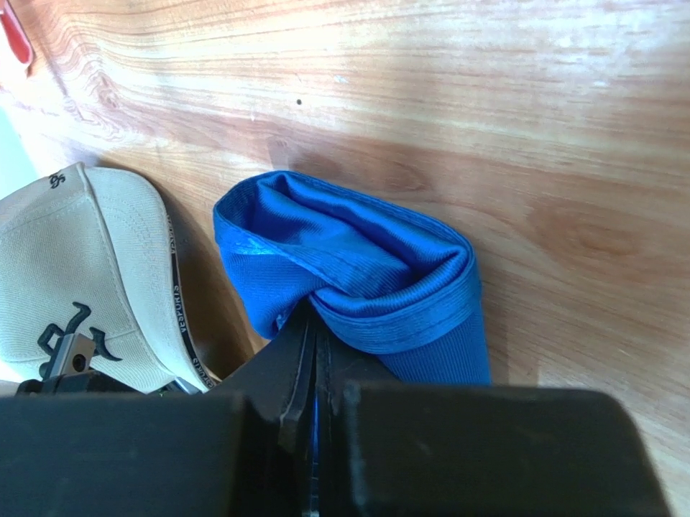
- Does the gap between the lens and the spot at (509, 235) exceed 2.2 inches? Write 1 for yes and 0 for no.
- 1
- Tell me the distance from the viewpoint to the spot at (423, 227).
- 4.2 inches.
- Estimate how far from the lens the spot at (654, 148) is.
- 2.7 inches.
- how much further is the spot at (90, 312) than the spot at (295, 72) from the cam
- 6.2 inches.
